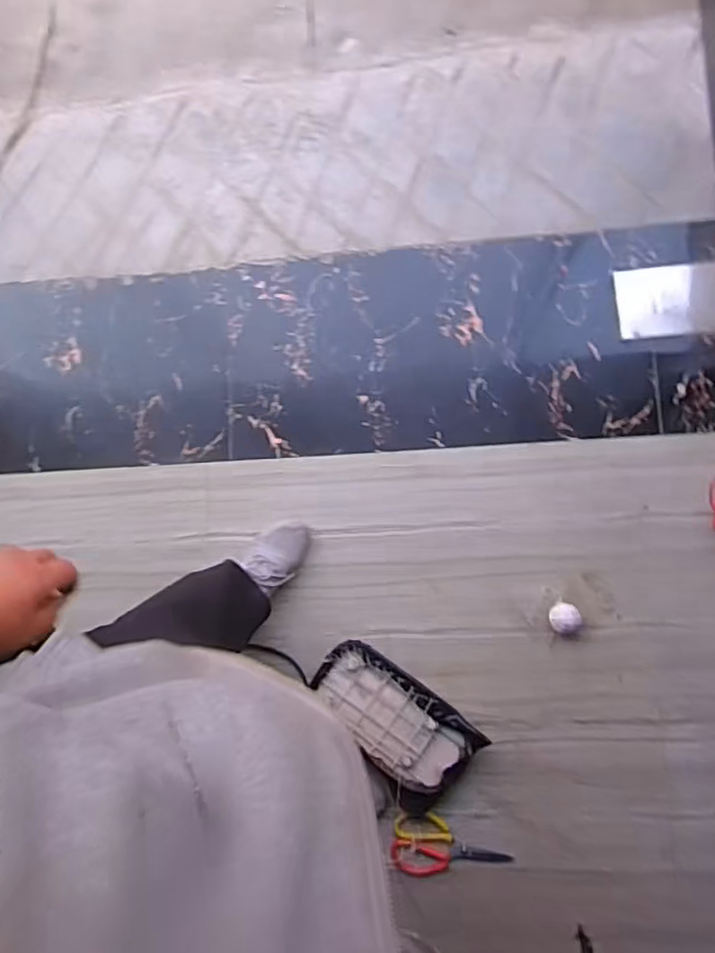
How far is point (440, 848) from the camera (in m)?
1.117
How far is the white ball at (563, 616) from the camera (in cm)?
115.6
